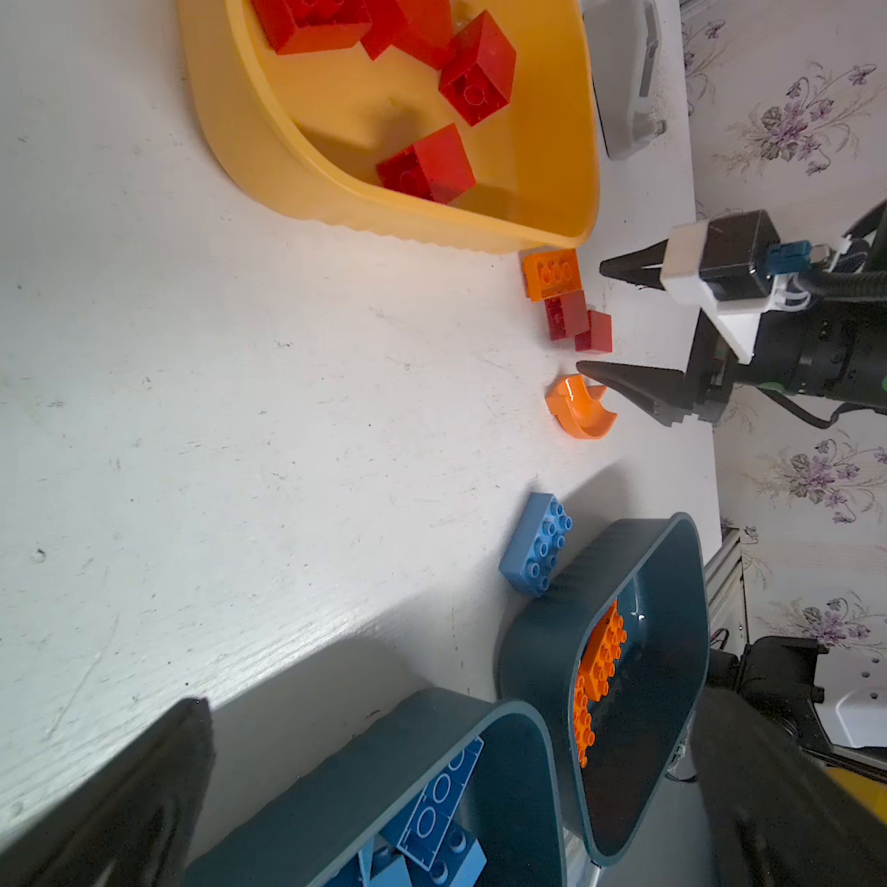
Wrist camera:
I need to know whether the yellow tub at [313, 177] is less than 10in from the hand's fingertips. Yes.
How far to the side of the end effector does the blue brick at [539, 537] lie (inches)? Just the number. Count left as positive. -2.4
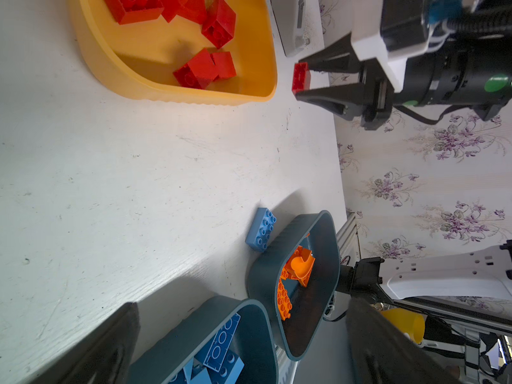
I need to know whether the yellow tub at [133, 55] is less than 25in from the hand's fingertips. Yes.
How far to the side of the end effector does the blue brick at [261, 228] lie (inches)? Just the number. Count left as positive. -1.1
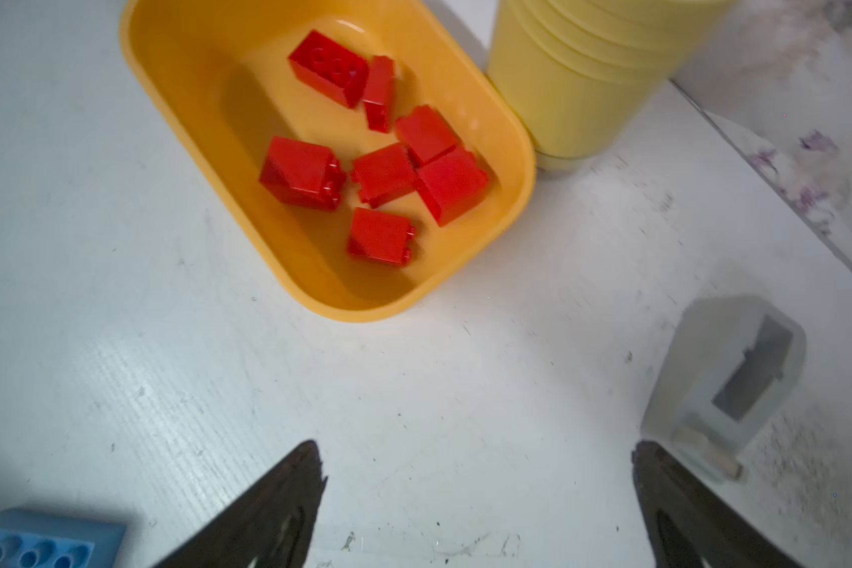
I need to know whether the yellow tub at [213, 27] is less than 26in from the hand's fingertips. Yes.
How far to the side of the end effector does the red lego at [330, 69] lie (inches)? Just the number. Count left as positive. 4.0
